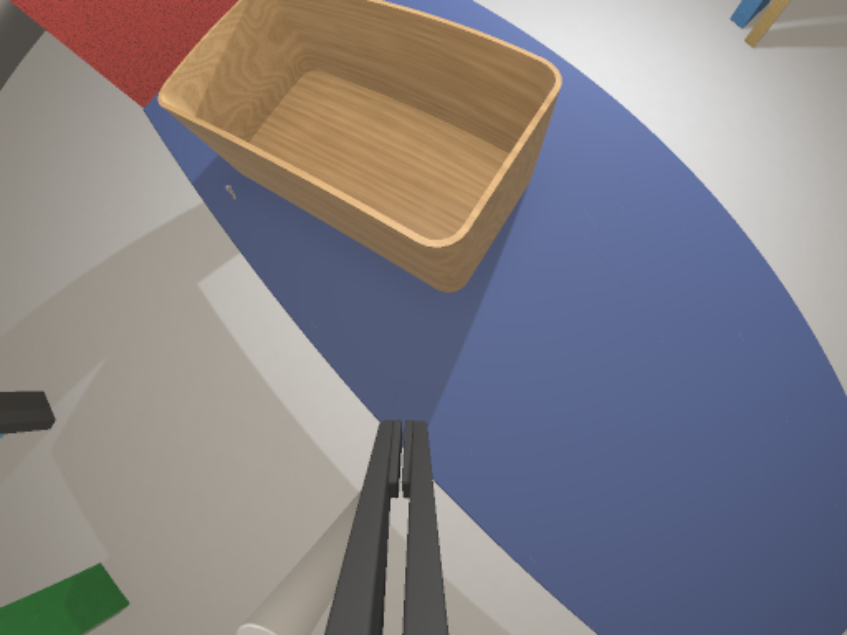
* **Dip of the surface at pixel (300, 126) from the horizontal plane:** 0°
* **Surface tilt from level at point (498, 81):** 90°
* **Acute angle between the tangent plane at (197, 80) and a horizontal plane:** 90°
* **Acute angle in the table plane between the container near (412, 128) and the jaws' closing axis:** 33°
